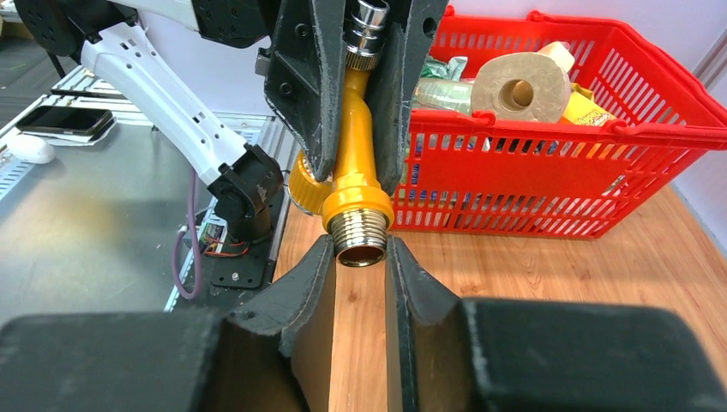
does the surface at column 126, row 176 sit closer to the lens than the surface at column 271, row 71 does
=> No.
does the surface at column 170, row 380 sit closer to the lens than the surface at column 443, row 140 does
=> Yes.
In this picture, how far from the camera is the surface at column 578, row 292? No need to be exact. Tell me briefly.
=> Looks like 0.53 m.
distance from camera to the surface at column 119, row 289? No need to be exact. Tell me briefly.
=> Maybe 0.50 m.
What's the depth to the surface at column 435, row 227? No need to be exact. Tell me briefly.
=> Looks like 0.58 m.
